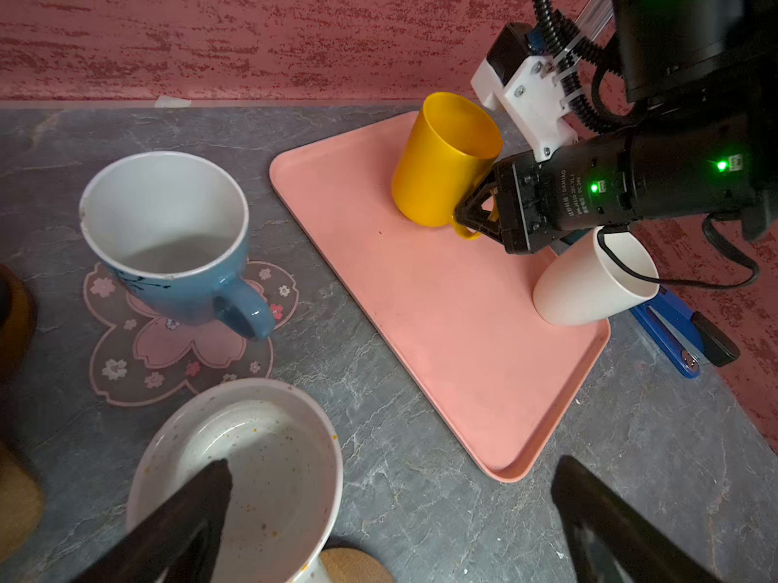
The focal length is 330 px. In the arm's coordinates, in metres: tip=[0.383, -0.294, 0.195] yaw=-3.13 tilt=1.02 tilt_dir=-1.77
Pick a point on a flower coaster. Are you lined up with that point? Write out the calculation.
Flower coaster: at (170, 353)
Where the gripper would land if lowered straight down: (333, 484)
Offset right in the picture ≈ -0.113 m
Offset up in the picture ≈ 0.082 m
Picture right, in the arm's axes = (cos(yaw), sin(yaw)) = (cos(-3.13), sin(-3.13)) = (-1.000, -0.012)
Picture up, in the arm's axes = (-sin(yaw), cos(yaw)) = (0.012, -1.000)
Move = offset right × picture right + offset up × picture up = -0.113 × (-1.000, -0.012) + 0.082 × (0.012, -1.000) = (0.114, -0.081) m
Goal = tip + move = (0.383, -0.294) + (0.114, -0.081) = (0.497, -0.375) m
Length of the move = √(0.114² + (-0.081)²) = 0.140 m
Lined up (within 0.02 m)? 0.140 ≥ 0.02, so no
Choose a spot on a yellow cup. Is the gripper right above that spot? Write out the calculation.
Yellow cup: at (438, 166)
Where the gripper would land if lowered straight down: (333, 484)
Offset right in the picture ≈ 0.073 m
Offset up in the picture ≈ 0.229 m
Picture right, in the arm's axes = (cos(yaw), sin(yaw)) = (cos(-3.13), sin(-3.13)) = (-1.000, -0.012)
Picture up, in the arm's axes = (-sin(yaw), cos(yaw)) = (0.012, -1.000)
Move = offset right × picture right + offset up × picture up = 0.073 × (-1.000, -0.012) + 0.229 × (0.012, -1.000) = (-0.070, -0.230) m
Goal = tip + move = (0.383, -0.294) + (-0.070, -0.230) = (0.313, -0.524) m
Length of the move = √((-0.070)² + (-0.230)²) = 0.240 m
Lined up (within 0.02 m)? 0.240 ≥ 0.02, so no
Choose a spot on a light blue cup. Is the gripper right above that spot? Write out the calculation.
Light blue cup: at (170, 237)
Where the gripper would land if lowered straight down: (333, 484)
Offset right in the picture ≈ -0.122 m
Offset up in the picture ≈ 0.147 m
Picture right, in the arm's axes = (cos(yaw), sin(yaw)) = (cos(-3.13), sin(-3.13)) = (-1.000, -0.012)
Picture up, in the arm's axes = (-sin(yaw), cos(yaw)) = (0.012, -1.000)
Move = offset right × picture right + offset up × picture up = -0.122 × (-1.000, -0.012) + 0.147 × (0.012, -1.000) = (0.124, -0.146) m
Goal = tip + move = (0.383, -0.294) + (0.124, -0.146) = (0.507, -0.440) m
Length of the move = √(0.124² + (-0.146)²) = 0.192 m
Lined up (within 0.02 m)? 0.192 ≥ 0.02, so no
